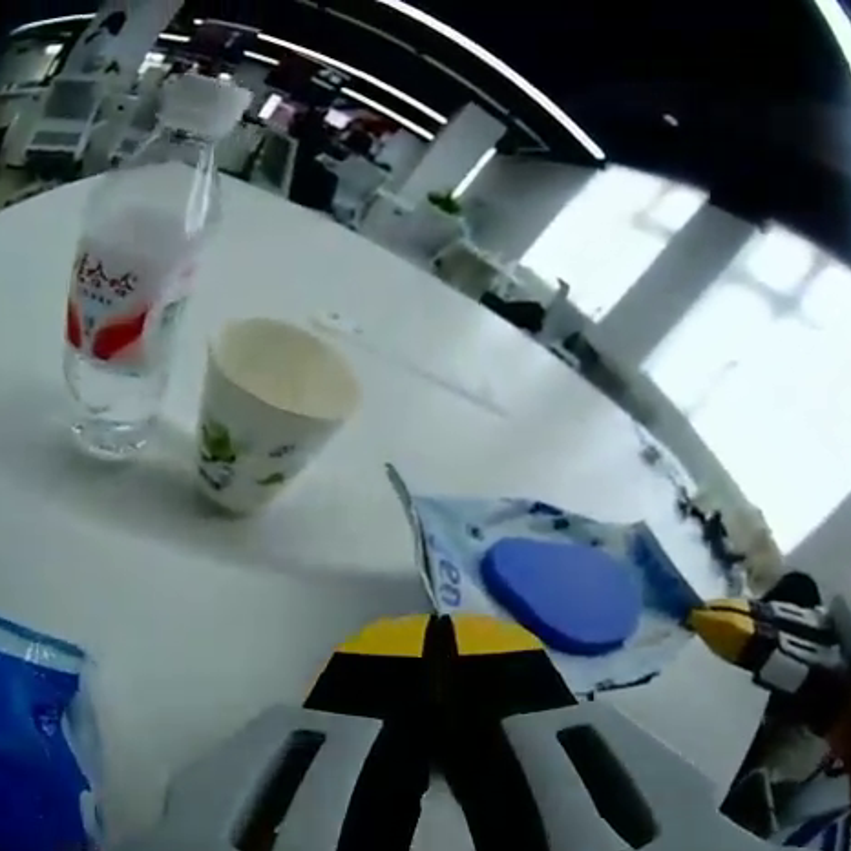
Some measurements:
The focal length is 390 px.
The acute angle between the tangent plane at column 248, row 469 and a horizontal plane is 88°.
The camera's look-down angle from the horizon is 28°.
